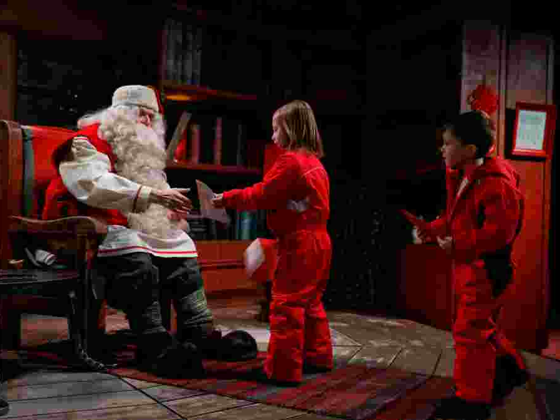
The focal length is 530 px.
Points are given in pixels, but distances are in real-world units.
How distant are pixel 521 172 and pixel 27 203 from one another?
2.65 meters

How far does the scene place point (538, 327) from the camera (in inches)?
122

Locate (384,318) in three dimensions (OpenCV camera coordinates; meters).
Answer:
(0.69, 0.71, 3.50)

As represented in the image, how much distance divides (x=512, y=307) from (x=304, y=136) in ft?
5.88

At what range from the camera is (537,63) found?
319cm

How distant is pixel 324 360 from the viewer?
2.12 meters

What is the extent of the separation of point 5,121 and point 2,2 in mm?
1569

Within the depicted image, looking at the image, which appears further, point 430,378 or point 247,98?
point 247,98

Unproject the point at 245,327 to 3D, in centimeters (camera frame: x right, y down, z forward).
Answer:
(-20, 68, 309)

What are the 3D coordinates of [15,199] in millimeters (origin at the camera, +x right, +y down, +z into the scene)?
(-1098, -45, 2206)

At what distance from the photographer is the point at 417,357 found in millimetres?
2426

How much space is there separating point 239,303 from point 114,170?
1855 millimetres

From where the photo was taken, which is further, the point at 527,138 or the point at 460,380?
the point at 527,138

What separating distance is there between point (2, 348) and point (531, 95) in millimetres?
3092

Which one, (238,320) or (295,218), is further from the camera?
(238,320)

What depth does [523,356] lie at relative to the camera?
2.55 meters

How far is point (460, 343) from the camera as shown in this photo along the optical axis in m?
1.69

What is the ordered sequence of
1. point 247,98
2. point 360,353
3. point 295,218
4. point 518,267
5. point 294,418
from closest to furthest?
point 294,418
point 295,218
point 360,353
point 518,267
point 247,98

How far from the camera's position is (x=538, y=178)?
3.18m

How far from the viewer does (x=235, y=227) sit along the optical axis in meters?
3.95

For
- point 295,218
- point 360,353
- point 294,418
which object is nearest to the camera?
point 294,418

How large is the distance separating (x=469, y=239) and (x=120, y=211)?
1402 millimetres

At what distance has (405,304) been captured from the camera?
362cm
